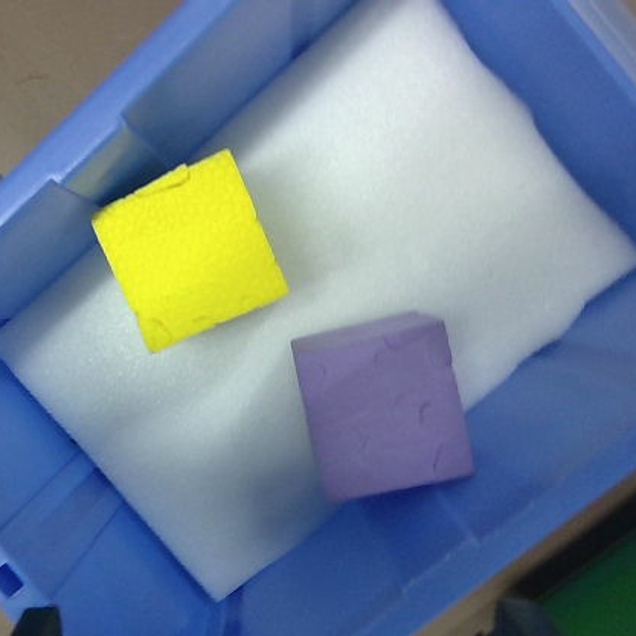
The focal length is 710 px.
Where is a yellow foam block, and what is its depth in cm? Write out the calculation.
Position in the image: (185, 243)
Edge pixels: (157, 179), (219, 322)
Apparent span = √((219 - 157)² + (322 - 179)²) = 156 px
True span ≈ 5.9 cm
Depth = focal length × true span / apparent span = 710 × 5.9 / 156 = 26.9 cm
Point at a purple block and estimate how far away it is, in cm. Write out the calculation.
Position in the image: (388, 430)
Edge pixels: (309, 421), (456, 390)
Apparent span = √((456 - 309)² + (421 - 390)²) = 150 px
True span ≈ 5.8 cm
Depth = focal length × true span / apparent span = 710 × 5.8 / 150 = 27.5 cm
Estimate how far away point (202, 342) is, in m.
0.335
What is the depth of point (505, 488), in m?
0.250
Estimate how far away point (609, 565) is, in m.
0.302
